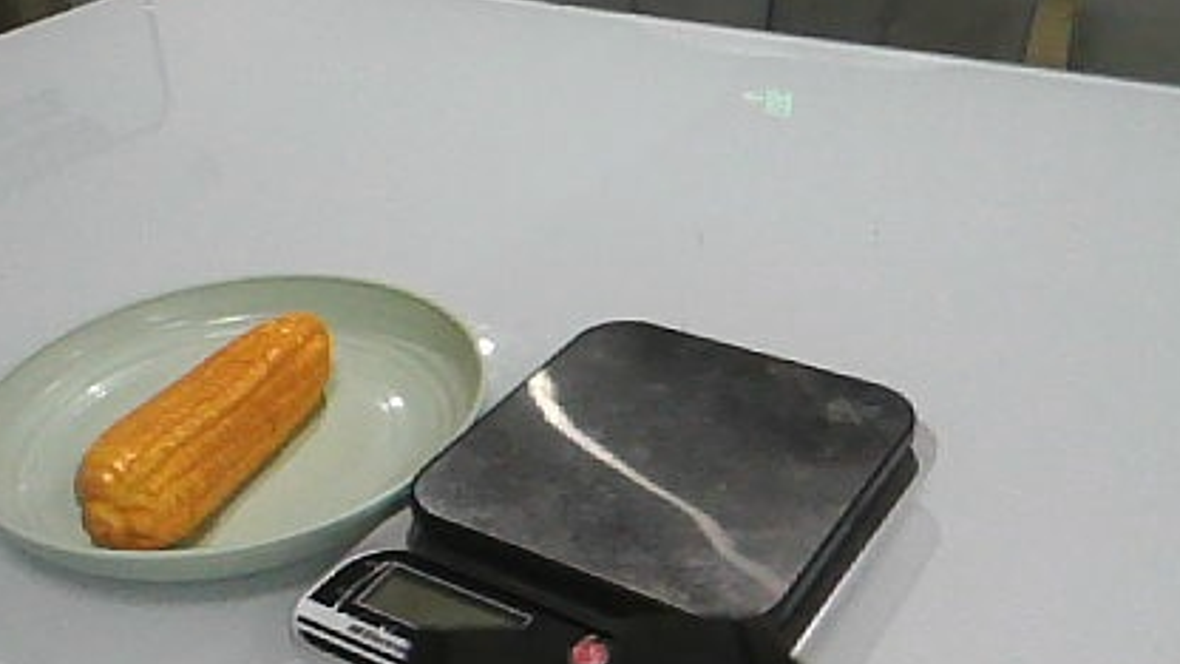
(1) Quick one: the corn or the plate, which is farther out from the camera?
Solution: the plate
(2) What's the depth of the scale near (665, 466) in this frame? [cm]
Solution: approx. 46.8 centimetres
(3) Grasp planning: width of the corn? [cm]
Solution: approx. 4.4 centimetres
